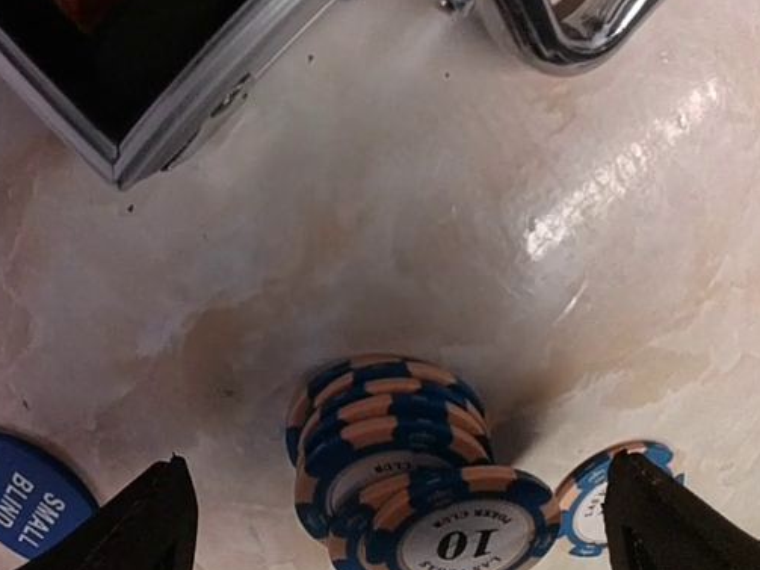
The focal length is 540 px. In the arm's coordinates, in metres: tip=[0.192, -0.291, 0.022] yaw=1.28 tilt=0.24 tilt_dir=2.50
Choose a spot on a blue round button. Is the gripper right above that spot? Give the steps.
Blue round button: at (24, 498)
Going straight down, the gripper lands at: (398, 492)
Gap right in the picture ≈ -0.097 m
Gap up in the picture ≈ -0.021 m
Picture right, in the arm's axes = (cos(yaw), sin(yaw)) = (cos(1.28), sin(1.28)) = (0.287, 0.958)
Picture up, in the arm's axes = (-sin(yaw), cos(yaw)) = (-0.958, 0.287)
Move = gap right × picture right + gap up × picture up = -0.097 × (0.287, 0.958) + (-0.021) × (-0.958, 0.287) = (-0.008, -0.099) m
New position = tip + move = (0.192, -0.291) + (-0.008, -0.099) = (0.184, -0.390) m
Distance to move = √((-0.008)² + (-0.099)²) = 0.099 m
Lined up (within 0.02 m)? 0.099 ≥ 0.02, so no
